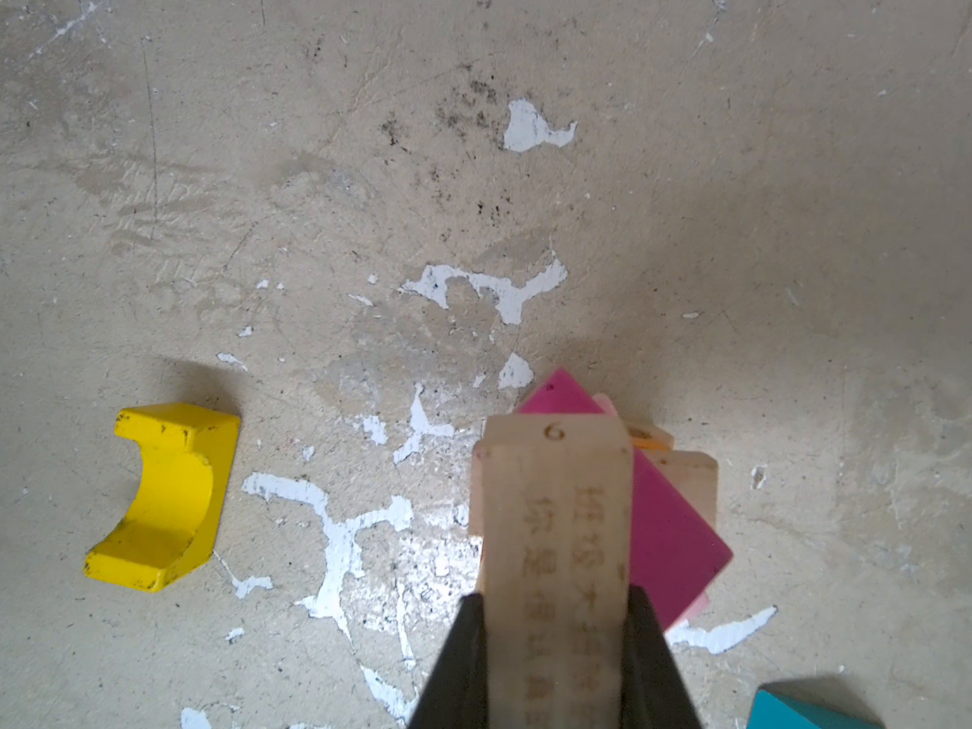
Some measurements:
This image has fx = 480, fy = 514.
tip-to-plain wood bar at (553, 503) offset	Right by 0.3 cm, up by 3.2 cm, back by 0.3 cm
